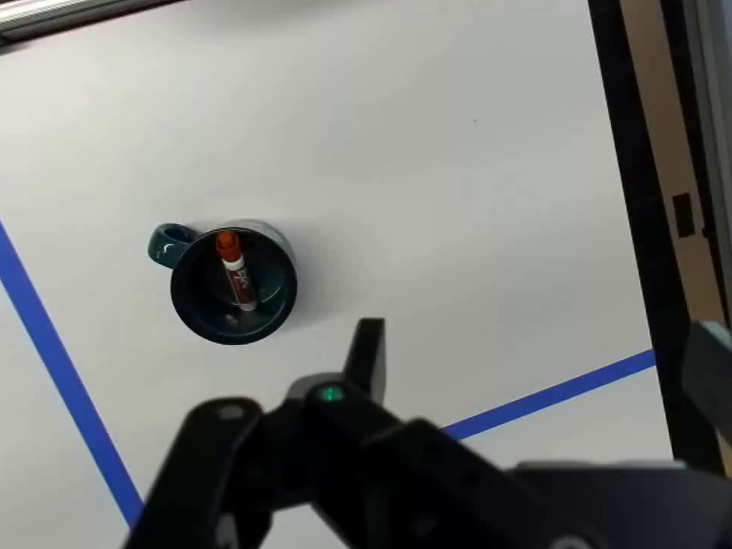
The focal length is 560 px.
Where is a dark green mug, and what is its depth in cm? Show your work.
Location: (213, 315)
Endpoints: (170, 285), (297, 279)
Apparent span = sqrt((297 - 170)^2 + (285 - 279)^2) = 127 px
Real span: about 10.3 cm
Distance from the camera = focal length * real span / apparent span = 560 * 10.3 / 127 = 45.4 cm
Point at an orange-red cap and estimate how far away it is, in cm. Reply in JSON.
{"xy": [226, 241], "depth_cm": 45.2}
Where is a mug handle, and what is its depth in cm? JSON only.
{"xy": [171, 237], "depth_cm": 48.9}
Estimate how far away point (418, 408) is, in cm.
63.8
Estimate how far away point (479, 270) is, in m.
0.613
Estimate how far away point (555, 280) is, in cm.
63.4
